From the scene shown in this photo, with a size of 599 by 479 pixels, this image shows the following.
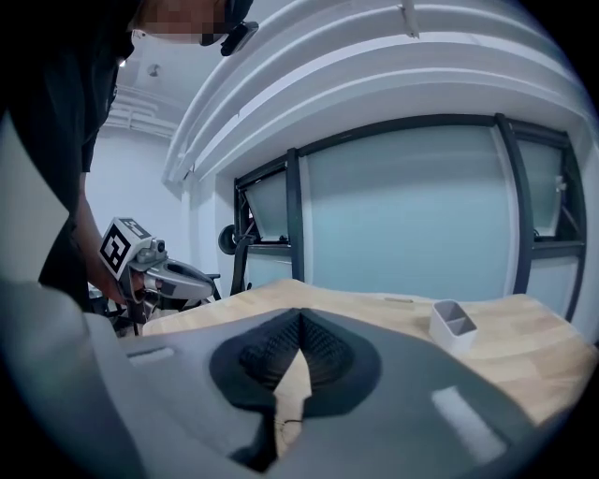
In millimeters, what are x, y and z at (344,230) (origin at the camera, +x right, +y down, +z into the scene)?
(347, -57, 1070)

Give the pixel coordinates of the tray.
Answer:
(451, 326)

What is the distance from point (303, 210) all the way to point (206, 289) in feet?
3.69

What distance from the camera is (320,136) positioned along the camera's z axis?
1.04 metres

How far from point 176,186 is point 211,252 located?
1291mm

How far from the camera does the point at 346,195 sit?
1.05 metres

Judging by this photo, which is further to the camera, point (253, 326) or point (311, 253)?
point (311, 253)

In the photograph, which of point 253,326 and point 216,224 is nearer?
point 253,326

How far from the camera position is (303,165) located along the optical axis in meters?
1.22

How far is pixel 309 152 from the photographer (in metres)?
1.18

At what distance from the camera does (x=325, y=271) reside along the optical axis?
1.18 meters

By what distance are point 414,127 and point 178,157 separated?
2646 mm

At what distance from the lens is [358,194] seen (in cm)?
99.9

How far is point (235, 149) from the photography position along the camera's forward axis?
4.157 ft

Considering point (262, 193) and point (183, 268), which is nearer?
point (183, 268)

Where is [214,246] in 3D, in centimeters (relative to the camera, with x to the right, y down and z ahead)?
(-98.6, 10.0, 148.0)

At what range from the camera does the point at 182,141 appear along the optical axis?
104.1 centimetres

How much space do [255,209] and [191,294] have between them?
1.74 m
